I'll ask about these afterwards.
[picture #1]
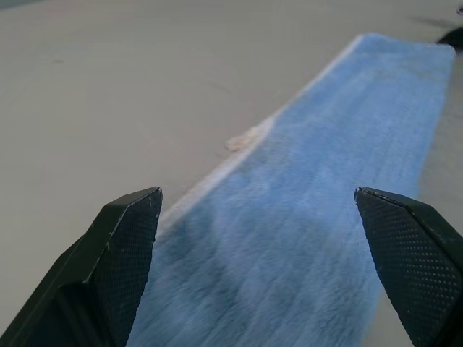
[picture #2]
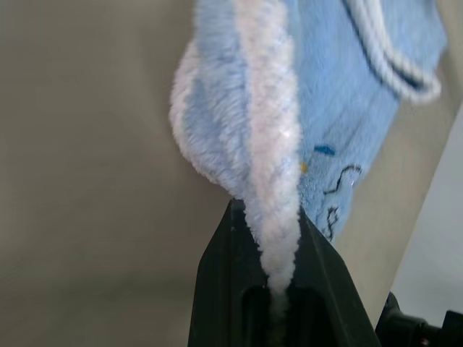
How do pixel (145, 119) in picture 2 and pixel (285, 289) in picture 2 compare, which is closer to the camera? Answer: pixel (285, 289) in picture 2
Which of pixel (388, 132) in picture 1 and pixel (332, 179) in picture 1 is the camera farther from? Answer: pixel (388, 132) in picture 1
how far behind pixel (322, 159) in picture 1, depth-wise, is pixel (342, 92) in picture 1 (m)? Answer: approx. 0.069 metres
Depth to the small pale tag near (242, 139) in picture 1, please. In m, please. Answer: approx. 0.209 metres
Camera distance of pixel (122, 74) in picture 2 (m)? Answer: approx. 0.090 metres
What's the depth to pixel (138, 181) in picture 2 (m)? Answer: approx. 0.092 metres
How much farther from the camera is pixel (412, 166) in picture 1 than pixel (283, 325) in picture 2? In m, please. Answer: 0.133 metres
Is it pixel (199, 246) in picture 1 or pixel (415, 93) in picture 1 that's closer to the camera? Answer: pixel (199, 246) in picture 1
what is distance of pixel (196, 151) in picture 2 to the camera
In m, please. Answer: approx. 0.085 metres
